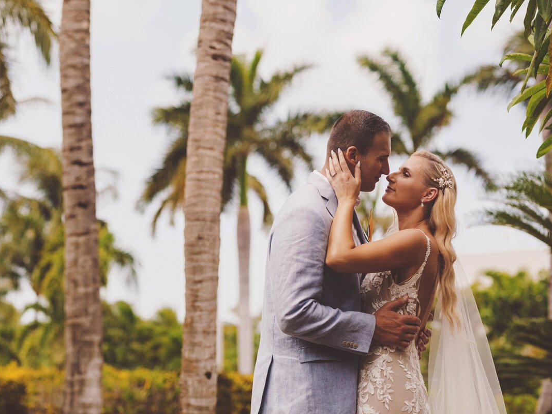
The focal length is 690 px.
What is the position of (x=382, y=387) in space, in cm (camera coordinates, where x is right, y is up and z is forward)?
(45, -76, 288)

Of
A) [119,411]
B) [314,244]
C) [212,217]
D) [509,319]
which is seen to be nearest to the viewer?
[314,244]

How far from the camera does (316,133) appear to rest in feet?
70.1

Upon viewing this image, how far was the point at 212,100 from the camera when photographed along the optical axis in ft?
22.9

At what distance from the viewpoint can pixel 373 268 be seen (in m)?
2.78

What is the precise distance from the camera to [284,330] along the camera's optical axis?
269 cm

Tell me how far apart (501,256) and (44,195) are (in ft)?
78.7

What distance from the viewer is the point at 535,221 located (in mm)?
8193

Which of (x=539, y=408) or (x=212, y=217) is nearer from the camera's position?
(x=212, y=217)

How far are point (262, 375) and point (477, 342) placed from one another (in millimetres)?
1311

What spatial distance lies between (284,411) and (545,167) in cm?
639

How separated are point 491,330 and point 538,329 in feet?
39.9

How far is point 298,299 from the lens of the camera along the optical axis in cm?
264

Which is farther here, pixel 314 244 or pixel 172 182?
pixel 172 182

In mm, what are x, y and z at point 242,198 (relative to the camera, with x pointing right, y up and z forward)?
(-1162, 278, 23764)

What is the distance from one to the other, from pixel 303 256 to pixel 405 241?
1.53 feet

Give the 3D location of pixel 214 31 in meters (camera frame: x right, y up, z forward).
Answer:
(-0.62, 1.79, 7.02)

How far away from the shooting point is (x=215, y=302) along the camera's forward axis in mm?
6878

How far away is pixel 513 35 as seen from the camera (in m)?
15.3

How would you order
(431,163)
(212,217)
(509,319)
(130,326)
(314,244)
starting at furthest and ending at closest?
(130,326) → (509,319) → (212,217) → (431,163) → (314,244)

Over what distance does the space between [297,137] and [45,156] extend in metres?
7.73

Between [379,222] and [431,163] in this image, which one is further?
[379,222]

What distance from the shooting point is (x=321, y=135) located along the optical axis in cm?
2141
